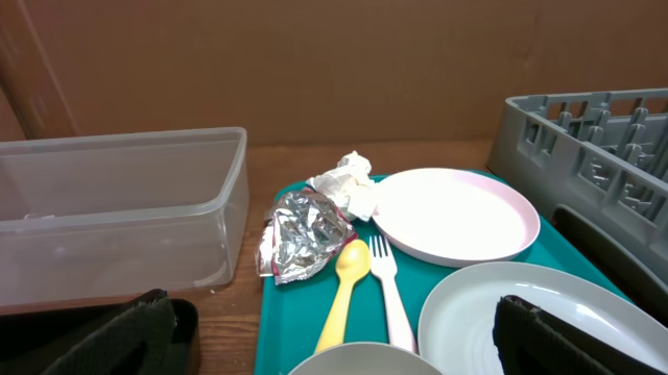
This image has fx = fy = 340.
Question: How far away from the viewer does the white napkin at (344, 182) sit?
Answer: approx. 37.9 centimetres

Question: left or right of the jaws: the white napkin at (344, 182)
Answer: right

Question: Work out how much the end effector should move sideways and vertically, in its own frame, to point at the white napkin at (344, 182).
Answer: right by 1.0 centimetres / down by 8.9 centimetres

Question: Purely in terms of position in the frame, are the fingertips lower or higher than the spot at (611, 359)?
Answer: higher

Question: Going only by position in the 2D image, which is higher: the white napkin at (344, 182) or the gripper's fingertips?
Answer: the white napkin at (344, 182)

